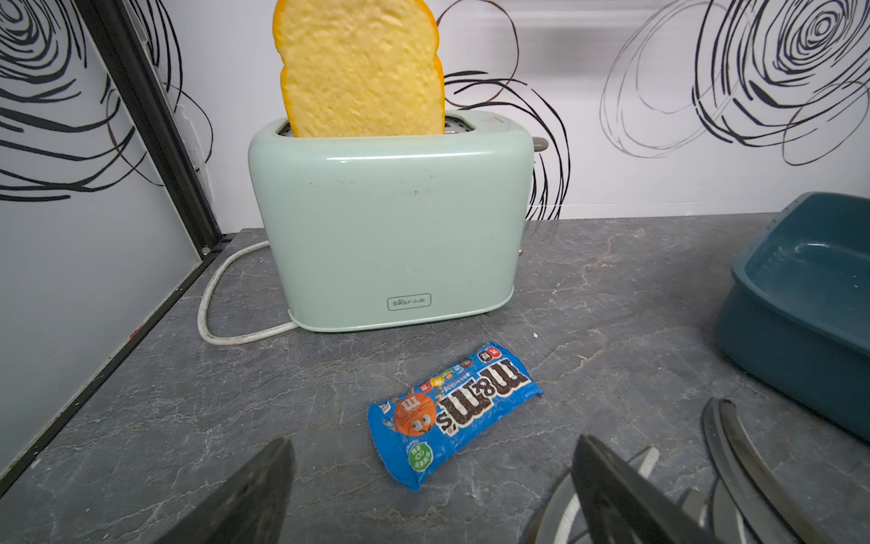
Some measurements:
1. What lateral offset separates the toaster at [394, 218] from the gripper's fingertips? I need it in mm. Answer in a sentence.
To line the gripper up with the toaster at [394, 218], it needs to move 28 mm to the left.
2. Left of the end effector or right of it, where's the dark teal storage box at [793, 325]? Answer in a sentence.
To line up with the dark teal storage box at [793, 325], the gripper must shift right.
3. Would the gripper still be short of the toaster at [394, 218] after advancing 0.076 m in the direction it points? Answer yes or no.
yes
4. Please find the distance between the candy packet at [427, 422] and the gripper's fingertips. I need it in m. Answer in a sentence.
The candy packet at [427, 422] lies roughly 0.123 m from the fingertips.
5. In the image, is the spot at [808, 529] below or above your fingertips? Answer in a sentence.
In the image, the spot at [808, 529] is below the fingertips.
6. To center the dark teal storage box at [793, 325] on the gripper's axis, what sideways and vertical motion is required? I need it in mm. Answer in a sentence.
In the gripper frame, pointing the fingers straight at the dark teal storage box at [793, 325] calls for a shift of 252 mm to the right and 38 mm down.
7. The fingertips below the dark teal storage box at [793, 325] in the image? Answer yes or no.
Yes.
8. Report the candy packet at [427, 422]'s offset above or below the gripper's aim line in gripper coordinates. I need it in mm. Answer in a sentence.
The gripper's vertical error to the candy packet at [427, 422], expressed in its own frame, is 92 mm down.
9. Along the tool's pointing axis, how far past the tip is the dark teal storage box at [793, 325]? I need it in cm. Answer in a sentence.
For the fingertips to be even with the dark teal storage box at [793, 325], the arm must advance 11.2 cm.
